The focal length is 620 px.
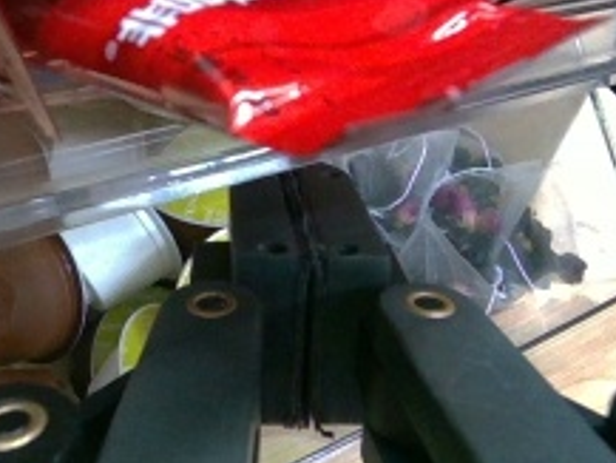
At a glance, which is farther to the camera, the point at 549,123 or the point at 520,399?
the point at 549,123

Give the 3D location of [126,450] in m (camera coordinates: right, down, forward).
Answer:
(-0.016, 0.020, 0.054)

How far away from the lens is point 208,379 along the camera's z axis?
0.209 feet

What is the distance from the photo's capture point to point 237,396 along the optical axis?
6.2cm

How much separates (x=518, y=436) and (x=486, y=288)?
18.6 cm

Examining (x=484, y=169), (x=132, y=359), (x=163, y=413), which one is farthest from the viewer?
(x=484, y=169)

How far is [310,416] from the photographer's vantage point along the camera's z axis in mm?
89

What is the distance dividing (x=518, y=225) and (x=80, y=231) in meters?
0.17

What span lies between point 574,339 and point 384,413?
28.5 cm

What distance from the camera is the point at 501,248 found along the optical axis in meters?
0.26

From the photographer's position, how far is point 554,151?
27.4 cm

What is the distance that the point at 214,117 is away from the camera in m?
0.03

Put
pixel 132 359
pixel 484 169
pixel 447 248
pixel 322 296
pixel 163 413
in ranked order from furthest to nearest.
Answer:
pixel 484 169, pixel 447 248, pixel 132 359, pixel 322 296, pixel 163 413

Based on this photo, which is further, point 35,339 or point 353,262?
point 35,339

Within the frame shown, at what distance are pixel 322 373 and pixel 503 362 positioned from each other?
25 millimetres

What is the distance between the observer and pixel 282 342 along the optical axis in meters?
0.08

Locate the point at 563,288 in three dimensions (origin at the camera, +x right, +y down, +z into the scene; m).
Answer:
(0.100, 0.022, 0.256)

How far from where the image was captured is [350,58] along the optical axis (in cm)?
3.4

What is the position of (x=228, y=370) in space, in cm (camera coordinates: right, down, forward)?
(-0.9, 1.5, 6.5)

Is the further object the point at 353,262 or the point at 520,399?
the point at 353,262

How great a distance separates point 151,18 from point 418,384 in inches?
1.84

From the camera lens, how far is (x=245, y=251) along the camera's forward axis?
0.09m

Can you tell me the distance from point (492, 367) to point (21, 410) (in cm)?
4.9
